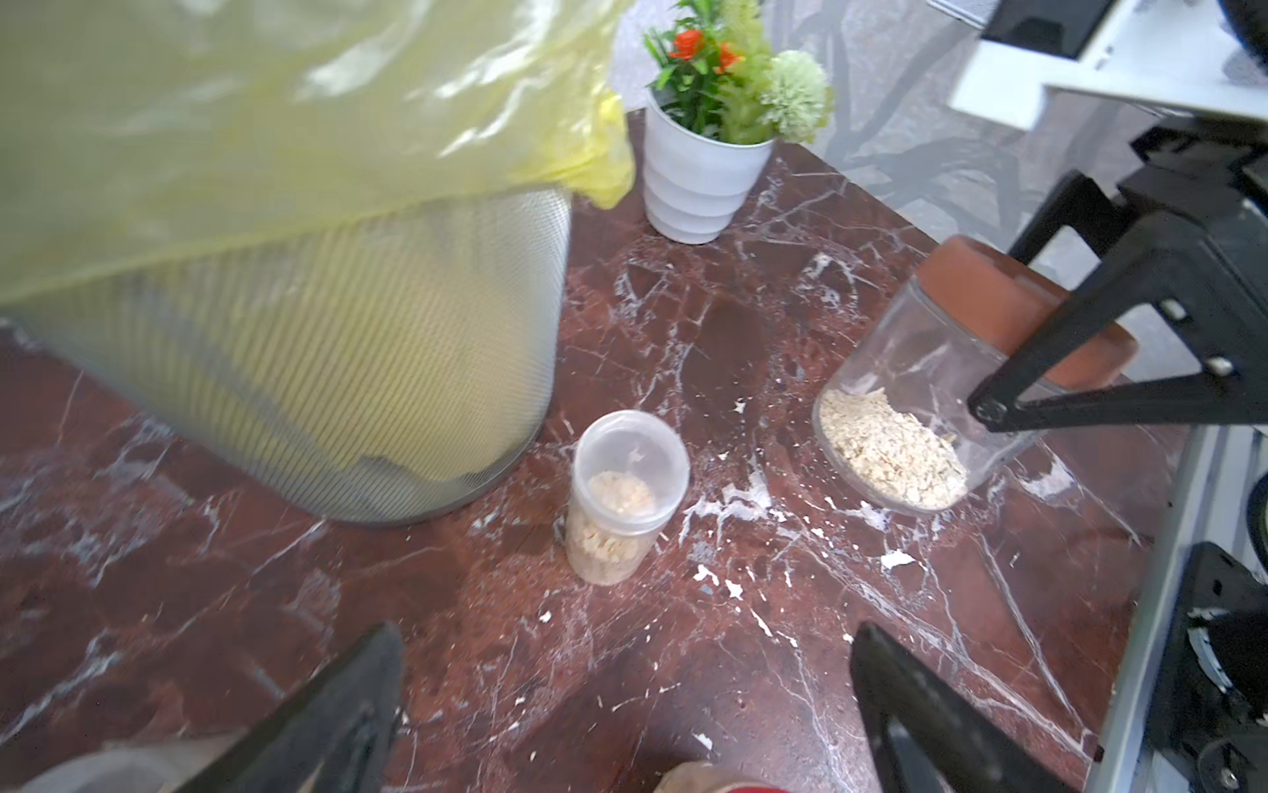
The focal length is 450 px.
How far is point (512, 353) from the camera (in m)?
0.215
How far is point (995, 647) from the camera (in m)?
0.314
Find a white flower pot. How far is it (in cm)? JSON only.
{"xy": [702, 174], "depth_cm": 40.5}
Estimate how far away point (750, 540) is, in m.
0.325
